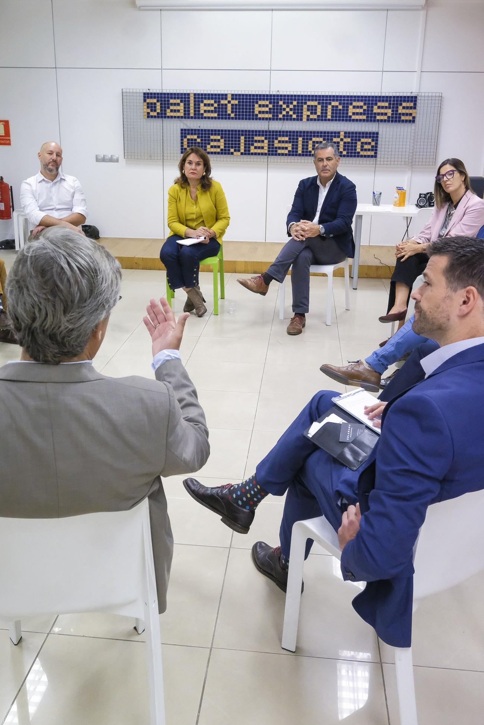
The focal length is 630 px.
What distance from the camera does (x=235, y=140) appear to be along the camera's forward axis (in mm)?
7229

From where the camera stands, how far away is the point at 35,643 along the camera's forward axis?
6.14 feet

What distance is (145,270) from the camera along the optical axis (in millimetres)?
6594

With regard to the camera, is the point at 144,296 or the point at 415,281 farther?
the point at 144,296

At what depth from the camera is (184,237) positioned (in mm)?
5062

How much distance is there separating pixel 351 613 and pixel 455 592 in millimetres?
386

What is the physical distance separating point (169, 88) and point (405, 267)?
4193 mm

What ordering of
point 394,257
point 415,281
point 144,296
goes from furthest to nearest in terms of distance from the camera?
point 394,257
point 144,296
point 415,281

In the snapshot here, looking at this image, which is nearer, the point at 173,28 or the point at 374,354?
the point at 374,354

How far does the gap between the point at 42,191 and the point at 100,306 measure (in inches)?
183

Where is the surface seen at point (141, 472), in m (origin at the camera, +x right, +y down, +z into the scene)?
(-0.21, 0.23, 1.32)

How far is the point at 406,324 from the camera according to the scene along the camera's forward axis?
3.50 metres

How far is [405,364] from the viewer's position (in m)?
2.32

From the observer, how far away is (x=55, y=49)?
7200mm

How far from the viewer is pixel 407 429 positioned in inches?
51.7

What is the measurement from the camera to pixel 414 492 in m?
1.31

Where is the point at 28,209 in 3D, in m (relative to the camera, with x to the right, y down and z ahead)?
(-1.85, -1.32, 5.44)

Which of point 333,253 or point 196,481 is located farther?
point 333,253

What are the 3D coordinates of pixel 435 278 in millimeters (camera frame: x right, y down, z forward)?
(521, -227, 1691)

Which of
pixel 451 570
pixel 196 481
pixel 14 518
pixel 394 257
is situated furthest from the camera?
pixel 394 257

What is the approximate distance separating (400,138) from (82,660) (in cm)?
657

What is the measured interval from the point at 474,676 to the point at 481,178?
517 centimetres

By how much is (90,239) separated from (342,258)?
3865mm
